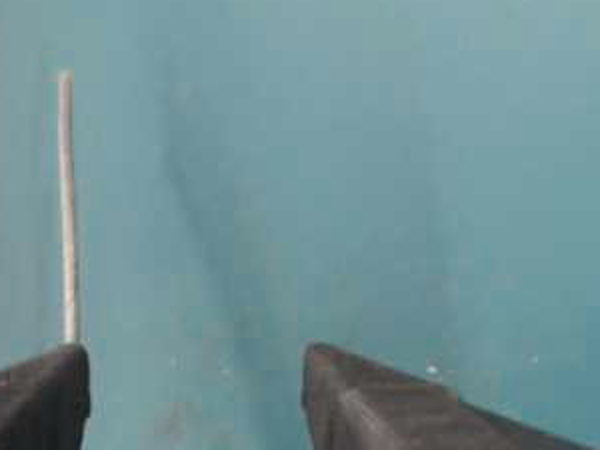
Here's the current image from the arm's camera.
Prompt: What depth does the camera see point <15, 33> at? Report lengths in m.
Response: 0.24 m

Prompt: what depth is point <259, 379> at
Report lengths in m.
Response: 0.22 m

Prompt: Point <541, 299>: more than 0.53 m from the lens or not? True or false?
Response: False

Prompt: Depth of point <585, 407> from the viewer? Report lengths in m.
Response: 0.21 m

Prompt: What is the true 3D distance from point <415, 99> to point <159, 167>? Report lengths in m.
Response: 0.05 m

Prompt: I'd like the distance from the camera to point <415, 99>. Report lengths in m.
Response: 0.23 m

